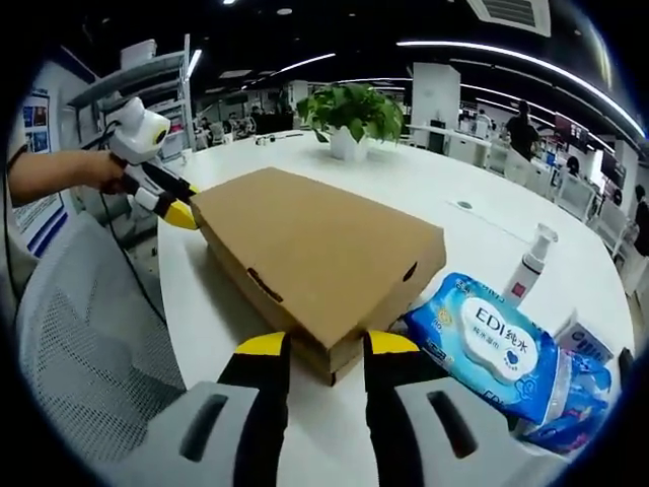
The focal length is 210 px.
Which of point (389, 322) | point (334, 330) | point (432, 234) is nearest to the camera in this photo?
point (334, 330)

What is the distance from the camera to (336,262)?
0.468ft

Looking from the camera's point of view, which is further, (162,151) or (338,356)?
(162,151)

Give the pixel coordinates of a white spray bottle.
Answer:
[527,269]

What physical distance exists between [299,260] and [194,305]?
17.5 cm

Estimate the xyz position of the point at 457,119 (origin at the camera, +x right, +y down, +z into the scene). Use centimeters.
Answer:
(338.9, -308.3, 407.6)

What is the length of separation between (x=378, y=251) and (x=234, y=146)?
1.391 metres

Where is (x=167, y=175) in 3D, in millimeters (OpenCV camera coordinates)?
(-238, -97, 247)

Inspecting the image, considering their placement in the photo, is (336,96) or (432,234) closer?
(432,234)

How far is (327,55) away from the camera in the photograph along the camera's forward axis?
3.947 m

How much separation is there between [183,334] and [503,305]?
13.87 inches

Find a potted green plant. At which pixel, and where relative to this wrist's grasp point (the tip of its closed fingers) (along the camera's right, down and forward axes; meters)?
(355, 117), offset (0.082, -0.438, 0.461)

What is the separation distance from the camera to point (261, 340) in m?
0.094

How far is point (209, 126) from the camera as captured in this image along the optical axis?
14.705ft

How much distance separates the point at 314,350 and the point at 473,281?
7.43 inches

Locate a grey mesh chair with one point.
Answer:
[91, 345]

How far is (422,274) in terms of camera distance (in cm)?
15.5

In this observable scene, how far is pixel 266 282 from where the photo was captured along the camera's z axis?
130 mm

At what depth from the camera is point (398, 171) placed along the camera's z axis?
61.9cm

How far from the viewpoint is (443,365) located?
0.129 metres
